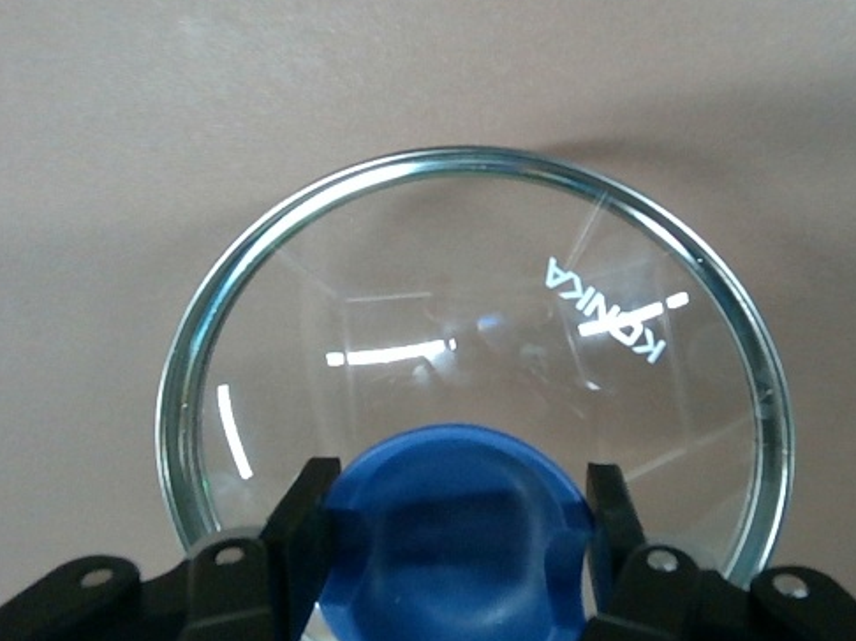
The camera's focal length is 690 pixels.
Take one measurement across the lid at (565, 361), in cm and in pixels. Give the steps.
Physical size ≈ 16.3 cm
Edges: (177, 335), (783, 377)
Size in the image = √((783 - 177)² + (377 - 335)²) = 607 px
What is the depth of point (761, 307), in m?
0.262
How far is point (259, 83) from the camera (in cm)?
24.8
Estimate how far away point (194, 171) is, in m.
0.256
